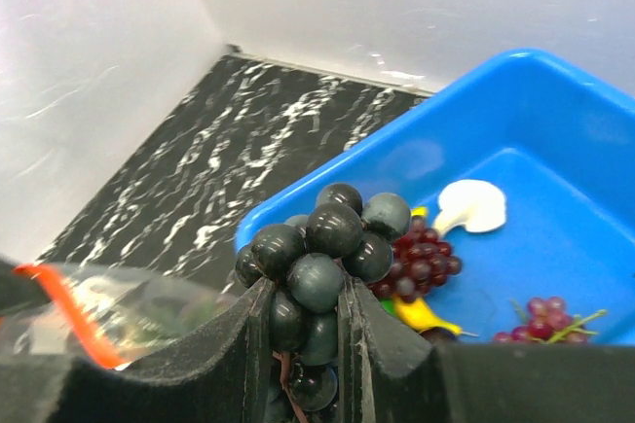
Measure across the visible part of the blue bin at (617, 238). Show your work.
True span: about 28.9 cm
Opposite edges: (461, 326), (568, 64)
Span in the image = sqrt((568 - 461)^2 + (326 - 64)^2) = 283 px
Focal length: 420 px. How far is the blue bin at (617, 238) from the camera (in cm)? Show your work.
Depth = focal length * true span / span in the image = 420 * 28.9 / 283 = 42.9 cm
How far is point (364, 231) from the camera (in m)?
0.149
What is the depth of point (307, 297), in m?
0.128
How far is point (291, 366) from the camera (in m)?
0.136
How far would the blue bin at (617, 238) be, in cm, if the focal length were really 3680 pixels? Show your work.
Depth = focal length * true span / span in the image = 3680 * 28.9 / 283 = 375.8 cm
